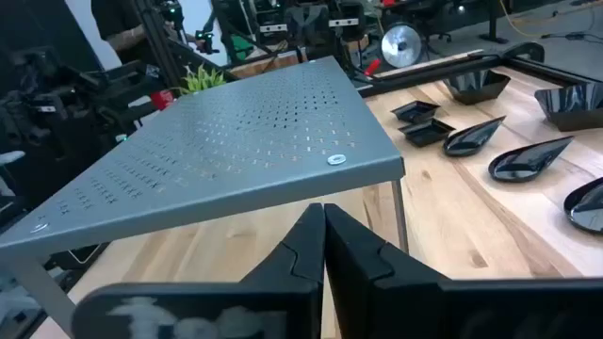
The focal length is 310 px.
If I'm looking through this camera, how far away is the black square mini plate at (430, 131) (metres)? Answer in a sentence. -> The black square mini plate at (430, 131) is at a depth of 0.457m.
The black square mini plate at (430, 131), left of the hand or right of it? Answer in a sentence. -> To grasp the black square mini plate at (430, 131), the jaws have to slide right.
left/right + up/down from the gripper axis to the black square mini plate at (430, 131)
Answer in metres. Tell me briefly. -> It's 0.184m right and 0.054m down.
